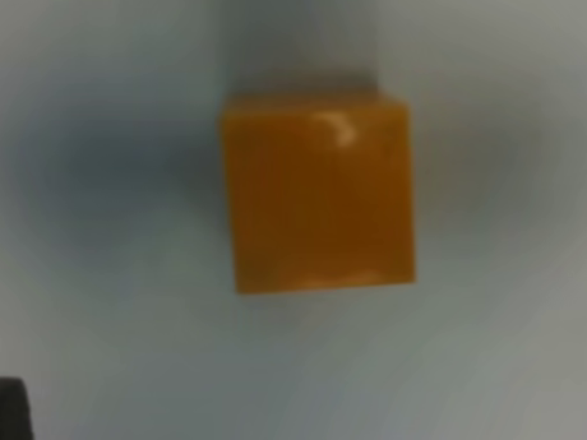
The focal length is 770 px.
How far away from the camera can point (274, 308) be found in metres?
0.223

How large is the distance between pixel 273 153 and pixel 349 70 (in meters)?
0.046

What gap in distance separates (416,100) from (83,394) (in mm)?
128

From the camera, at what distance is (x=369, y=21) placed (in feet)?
0.668

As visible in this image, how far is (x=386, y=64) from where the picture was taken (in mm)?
207

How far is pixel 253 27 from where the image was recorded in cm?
20.4

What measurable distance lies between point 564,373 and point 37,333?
15.3 centimetres

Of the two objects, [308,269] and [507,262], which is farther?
[507,262]

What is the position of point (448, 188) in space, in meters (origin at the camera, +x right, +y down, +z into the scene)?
(0.043, -0.009, 0.215)

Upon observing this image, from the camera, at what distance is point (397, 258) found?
0.589 feet

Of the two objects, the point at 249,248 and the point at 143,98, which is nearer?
the point at 249,248

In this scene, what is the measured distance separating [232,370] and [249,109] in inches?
3.31

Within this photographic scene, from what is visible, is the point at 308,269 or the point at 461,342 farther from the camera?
the point at 461,342

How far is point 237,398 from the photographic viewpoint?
23.0cm

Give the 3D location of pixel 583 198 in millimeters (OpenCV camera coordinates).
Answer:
(80, -6, 216)

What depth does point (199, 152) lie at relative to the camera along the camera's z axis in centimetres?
21.2

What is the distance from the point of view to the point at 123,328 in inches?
8.84

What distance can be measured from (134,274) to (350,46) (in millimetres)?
87

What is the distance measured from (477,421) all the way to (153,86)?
135mm

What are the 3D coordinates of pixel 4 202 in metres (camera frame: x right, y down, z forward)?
(-0.079, -0.005, 0.215)

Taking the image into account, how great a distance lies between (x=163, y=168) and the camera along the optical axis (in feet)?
0.698
